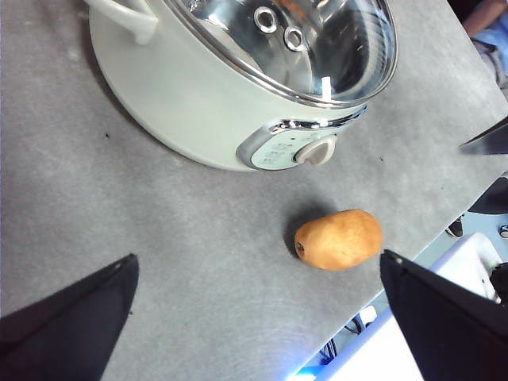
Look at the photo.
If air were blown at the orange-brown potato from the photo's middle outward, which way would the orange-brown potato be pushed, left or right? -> Right
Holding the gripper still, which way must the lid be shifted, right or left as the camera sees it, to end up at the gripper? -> Left
